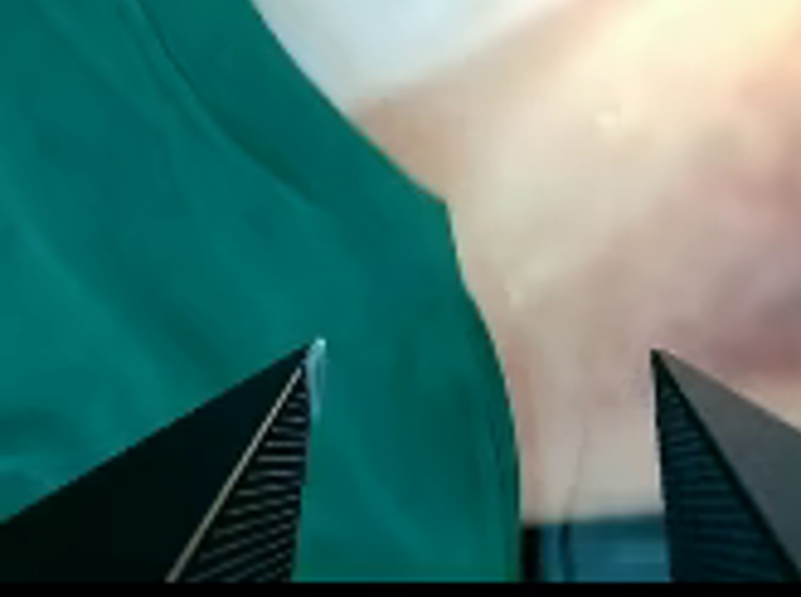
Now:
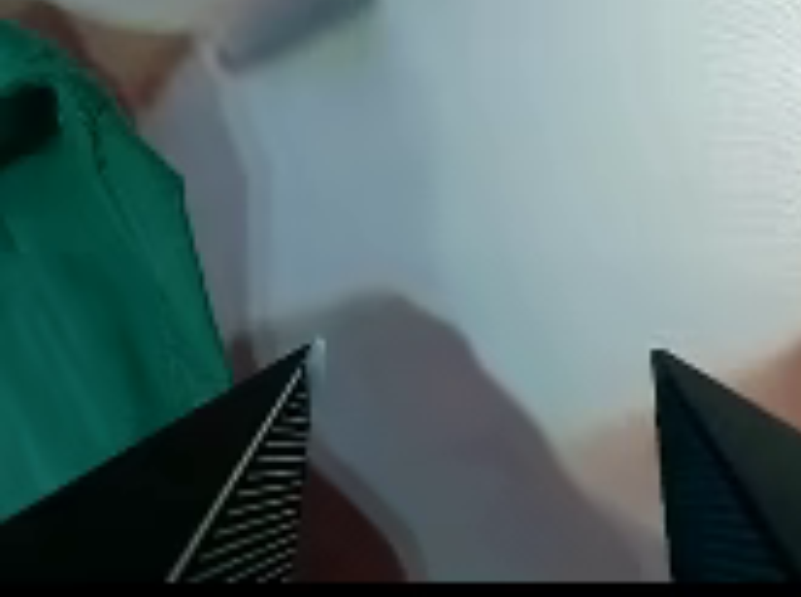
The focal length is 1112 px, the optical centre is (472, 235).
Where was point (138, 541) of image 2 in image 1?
on the gripper
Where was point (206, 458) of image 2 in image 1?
on the gripper
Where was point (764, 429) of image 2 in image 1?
on the gripper
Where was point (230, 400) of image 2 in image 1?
on the gripper
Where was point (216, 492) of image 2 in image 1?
on the gripper
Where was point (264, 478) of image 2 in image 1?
on the gripper
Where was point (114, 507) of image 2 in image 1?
on the gripper
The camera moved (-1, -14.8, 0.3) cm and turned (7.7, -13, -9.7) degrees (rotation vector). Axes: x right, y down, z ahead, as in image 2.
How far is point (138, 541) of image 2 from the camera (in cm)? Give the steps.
Match in image 1: it moves with the camera, so can't triangulate
Depth by eye ≈ 10.1 cm
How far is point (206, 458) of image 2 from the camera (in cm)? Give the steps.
Match in image 1: it moves with the camera, so can't triangulate
Depth by eye ≈ 12.1 cm
